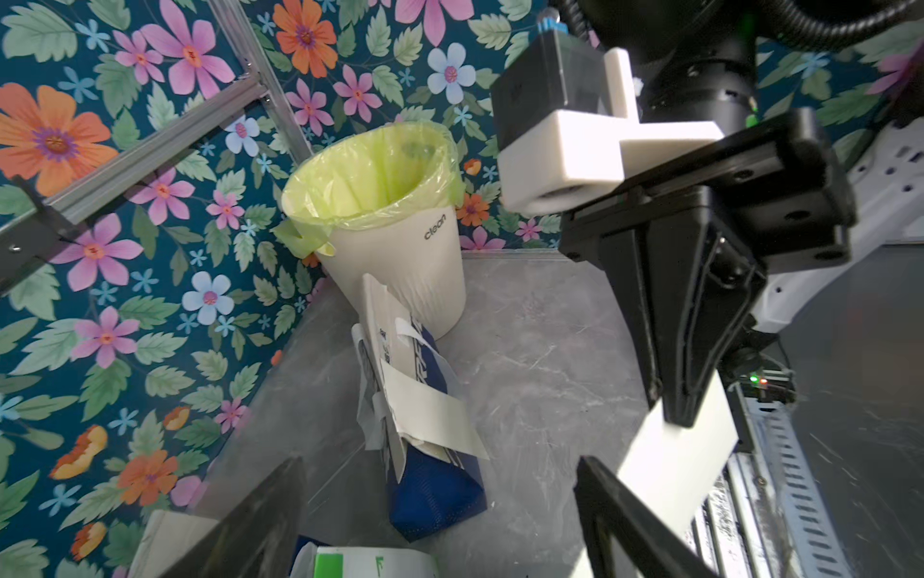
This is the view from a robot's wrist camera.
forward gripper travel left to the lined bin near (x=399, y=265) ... 38.0 cm
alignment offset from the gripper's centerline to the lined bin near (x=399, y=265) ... left by 6.9 cm, down by 9.5 cm
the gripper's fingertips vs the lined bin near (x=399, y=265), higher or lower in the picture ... lower
